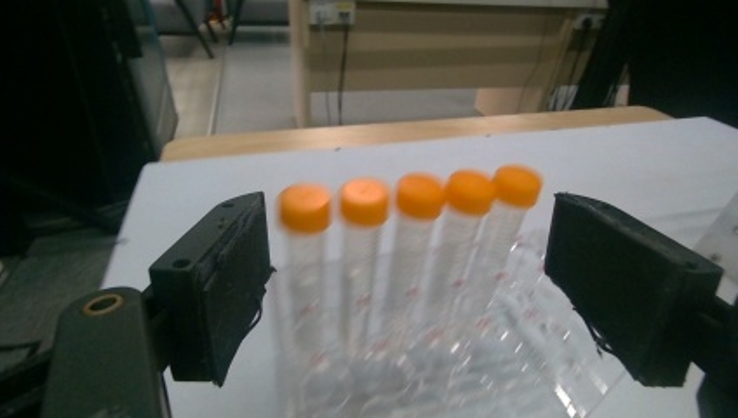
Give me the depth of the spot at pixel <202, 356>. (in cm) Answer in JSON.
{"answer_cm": 6.7}
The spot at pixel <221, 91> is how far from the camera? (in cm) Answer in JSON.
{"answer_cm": 251.5}
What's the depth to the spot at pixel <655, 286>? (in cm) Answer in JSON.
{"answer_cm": 7.0}
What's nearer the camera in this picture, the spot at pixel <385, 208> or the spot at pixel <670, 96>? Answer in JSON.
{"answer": "spot at pixel <385, 208>"}
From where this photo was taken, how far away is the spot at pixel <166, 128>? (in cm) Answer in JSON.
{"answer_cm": 162.5}
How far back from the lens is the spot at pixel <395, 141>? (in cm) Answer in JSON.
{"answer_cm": 50.4}
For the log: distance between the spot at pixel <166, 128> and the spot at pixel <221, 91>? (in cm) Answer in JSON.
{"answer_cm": 99.6}
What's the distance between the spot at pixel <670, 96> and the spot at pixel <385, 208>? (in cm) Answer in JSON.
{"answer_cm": 152.6}
